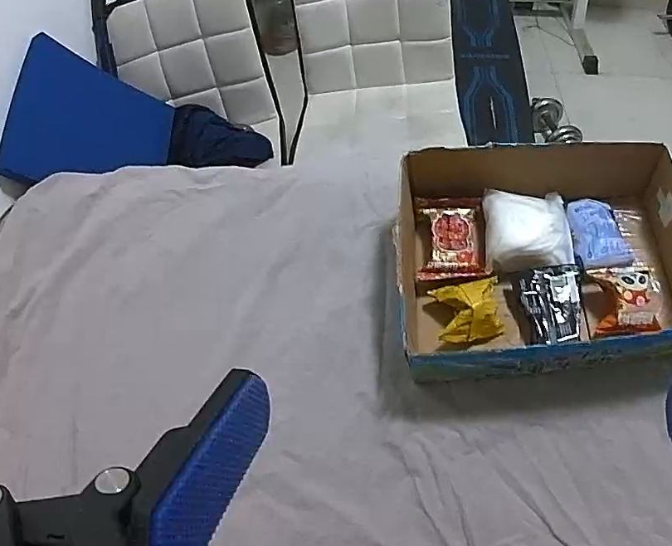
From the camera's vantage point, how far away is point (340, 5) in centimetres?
112.0

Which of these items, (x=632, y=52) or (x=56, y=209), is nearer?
(x=56, y=209)

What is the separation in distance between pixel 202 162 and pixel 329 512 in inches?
35.07

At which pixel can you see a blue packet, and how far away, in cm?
[596,230], 55.6 cm

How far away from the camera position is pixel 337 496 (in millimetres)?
508

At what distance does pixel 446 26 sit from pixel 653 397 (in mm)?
1001

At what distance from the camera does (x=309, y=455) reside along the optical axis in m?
0.537

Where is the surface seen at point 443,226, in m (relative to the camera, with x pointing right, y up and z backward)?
(0.131, 0.056, -0.611)

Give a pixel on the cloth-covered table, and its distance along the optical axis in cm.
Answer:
[172,294], 68.0 cm

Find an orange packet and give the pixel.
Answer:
[630,300]

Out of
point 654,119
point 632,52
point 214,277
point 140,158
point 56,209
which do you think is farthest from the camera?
point 632,52

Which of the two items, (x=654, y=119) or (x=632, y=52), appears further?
(x=632, y=52)

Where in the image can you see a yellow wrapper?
[468, 315]

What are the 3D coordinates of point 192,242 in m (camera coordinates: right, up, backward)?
(-0.210, 0.040, -0.720)

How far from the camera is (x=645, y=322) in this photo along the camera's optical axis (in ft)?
1.619

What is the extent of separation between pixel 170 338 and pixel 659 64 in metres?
2.222

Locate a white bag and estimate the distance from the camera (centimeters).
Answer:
(524, 228), 56.2 centimeters

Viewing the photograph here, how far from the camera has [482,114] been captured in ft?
5.210

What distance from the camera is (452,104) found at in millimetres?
1211

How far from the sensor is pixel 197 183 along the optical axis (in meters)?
0.778

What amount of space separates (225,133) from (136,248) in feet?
1.847

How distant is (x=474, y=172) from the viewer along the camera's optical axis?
0.602 meters

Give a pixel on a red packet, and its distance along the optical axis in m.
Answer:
(451, 238), 0.601 m
